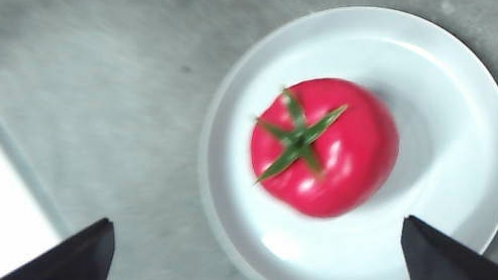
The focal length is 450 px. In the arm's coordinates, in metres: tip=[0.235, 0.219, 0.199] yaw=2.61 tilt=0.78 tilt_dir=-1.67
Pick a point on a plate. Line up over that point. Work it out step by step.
Plate: at (230, 185)
Going straight down, the gripper lands at: (364, 255)
Error right in the picture ≈ -0.084 m
Error up in the picture ≈ 0.044 m
Picture right, in the arm's axes = (cos(yaw), sin(yaw)) = (cos(2.61), sin(2.61)) = (-0.862, 0.507)
Picture up, in the arm's axes = (-sin(yaw), cos(yaw)) = (-0.507, -0.862)
Move = error right · picture right + error up · picture up = -0.084 · (-0.862, 0.507) + 0.044 · (-0.507, -0.862) = (0.050, -0.081) m
New position = tip + move = (0.235, 0.219) + (0.050, -0.081) = (0.285, 0.138) m
Distance to move = √(0.050² + (-0.081)²) = 0.095 m
Already lined up (within 0.02 m)? 0.095 ≥ 0.02, so no
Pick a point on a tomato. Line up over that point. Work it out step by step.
Tomato: at (323, 147)
Going straight down, the gripper lands at: (364, 255)
Error right in the picture ≈ -0.007 m
Error up in the picture ≈ 0.051 m
Picture right, in the arm's axes = (cos(yaw), sin(yaw)) = (cos(2.61), sin(2.61)) = (-0.862, 0.507)
Picture up, in the arm's axes = (-sin(yaw), cos(yaw)) = (-0.507, -0.862)
Move = error right · picture right + error up · picture up = -0.007 · (-0.862, 0.507) + 0.051 · (-0.507, -0.862) = (-0.020, -0.048) m
New position = tip + move = (0.235, 0.219) + (-0.020, -0.048) = (0.215, 0.171) m
Distance to move = √((-0.020)² + (-0.048)²) = 0.052 m
Already lined up (within 0.02 m)? 0.052 ≥ 0.02, so no
